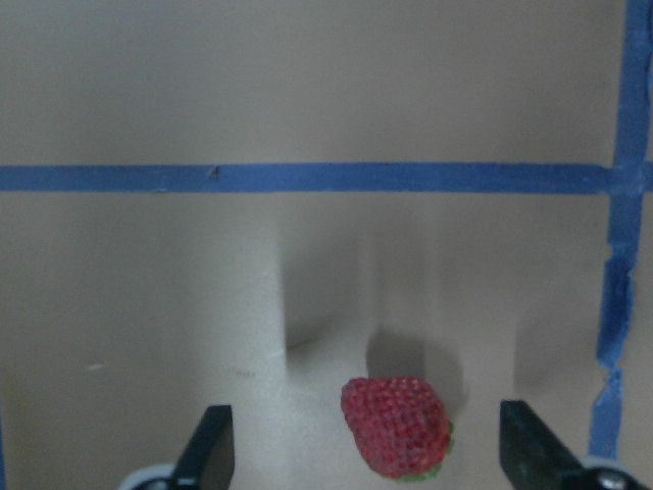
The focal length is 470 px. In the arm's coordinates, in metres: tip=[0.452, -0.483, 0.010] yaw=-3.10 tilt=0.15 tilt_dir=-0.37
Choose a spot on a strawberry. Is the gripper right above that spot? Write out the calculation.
Strawberry: at (395, 415)
Where the gripper would land: (364, 413)
Error right in the picture ≈ 0.010 m
Error up in the picture ≈ 0.000 m
Picture right, in the arm's axes = (cos(yaw), sin(yaw)) = (cos(-3.10), sin(-3.10)) = (-0.999, -0.042)
Picture up, in the arm's axes = (-sin(yaw), cos(yaw)) = (0.042, -0.999)
Move = error right · picture right + error up · picture up = 0.010 · (-0.999, -0.042) + 0.000 · (0.042, -0.999) = (-0.010, 0.000) m
New position = tip + move = (0.452, -0.483) + (-0.010, 0.000) = (0.442, -0.483) m
Distance to move = √((-0.010)² + 0.000²) = 0.010 m
Lined up (within 0.02 m)? 0.010 < 0.02, so yes
